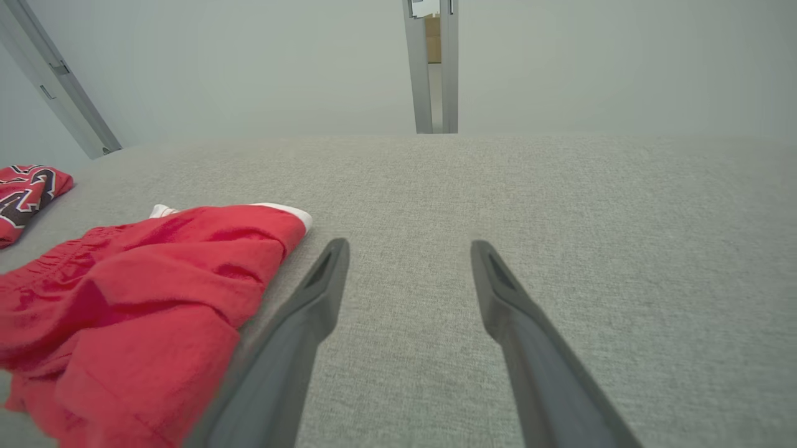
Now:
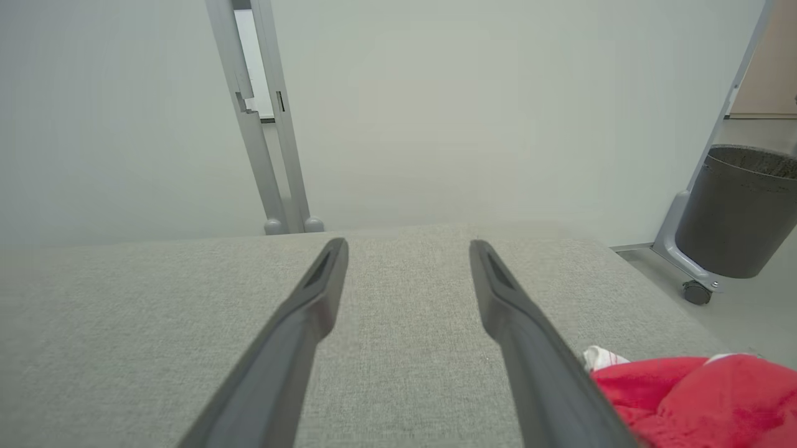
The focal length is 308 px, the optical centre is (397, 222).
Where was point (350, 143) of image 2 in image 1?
[515, 50]
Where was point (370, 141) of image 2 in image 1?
[539, 48]
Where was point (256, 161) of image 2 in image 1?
[414, 72]
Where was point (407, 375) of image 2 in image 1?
[641, 243]
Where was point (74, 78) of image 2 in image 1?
out of view
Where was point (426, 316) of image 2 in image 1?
[650, 200]
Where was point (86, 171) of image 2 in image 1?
[271, 81]
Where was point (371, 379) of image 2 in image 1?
[601, 240]
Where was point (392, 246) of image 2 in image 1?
[587, 142]
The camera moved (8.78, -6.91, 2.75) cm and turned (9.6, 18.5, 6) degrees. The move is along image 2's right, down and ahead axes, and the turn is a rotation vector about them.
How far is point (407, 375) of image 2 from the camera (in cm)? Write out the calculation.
Same point in image 1: (641, 243)
Lens distortion: small
With the camera's turn undone = (641, 243) rotated by (-9.6, -18.5, -6) degrees = (514, 271)
Parallax in x = 514 − 407 = 107 px
Pixels from centre = 514 − 397 = 117 px
Depth = (focal length × move right − pixels from centre × move ahead) ÷ parallax = (308 × 8.78 − 117 × 2.75) ÷ 107 = (2704.24 − 321.75) ÷ 107 = 2382.49 ÷ 107 = 22.3 cm
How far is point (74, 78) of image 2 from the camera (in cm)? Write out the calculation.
Same point in image 1: out of view, so can't triangulate
Estimated depth ≈ 50.9 cm
